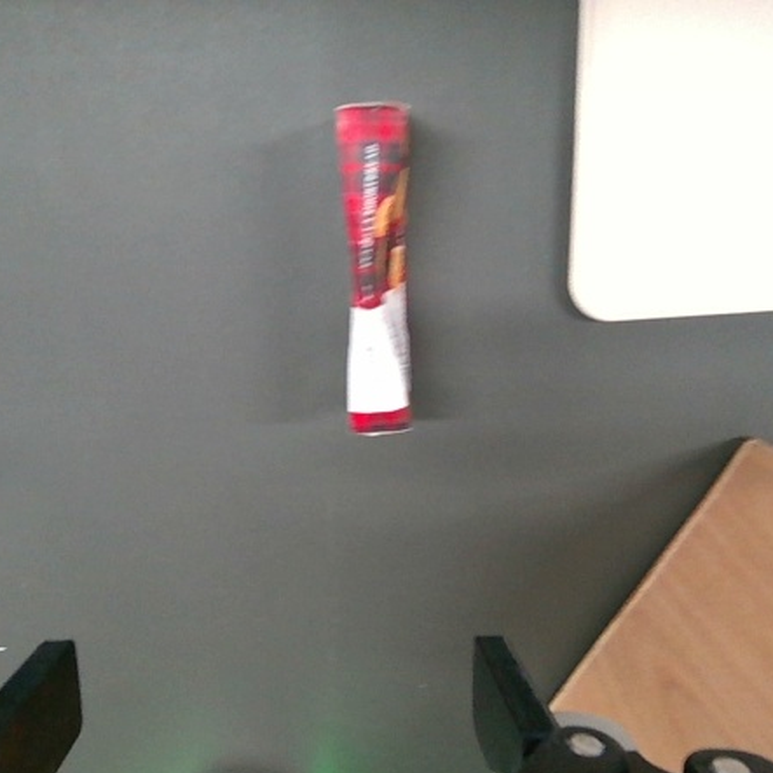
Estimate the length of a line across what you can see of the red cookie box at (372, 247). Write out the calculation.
True size ~ 20.8 cm
Endpoints: (372, 103), (374, 433)
Size in the image = sqrt((374 - 372)**2 + (433 - 103)**2) = 330 px
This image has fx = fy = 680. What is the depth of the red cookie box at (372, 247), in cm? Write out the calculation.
Distance = focal length * true size / size in the image = 680 * 20.8 / 330 = 42.9 cm
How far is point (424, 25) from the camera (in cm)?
46.7
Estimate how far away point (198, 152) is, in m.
0.51
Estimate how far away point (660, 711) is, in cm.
52.0
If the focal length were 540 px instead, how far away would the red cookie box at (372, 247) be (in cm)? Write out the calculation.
Distance = focal length * true size / size in the image = 540 * 20.8 / 330 = 34.0 cm
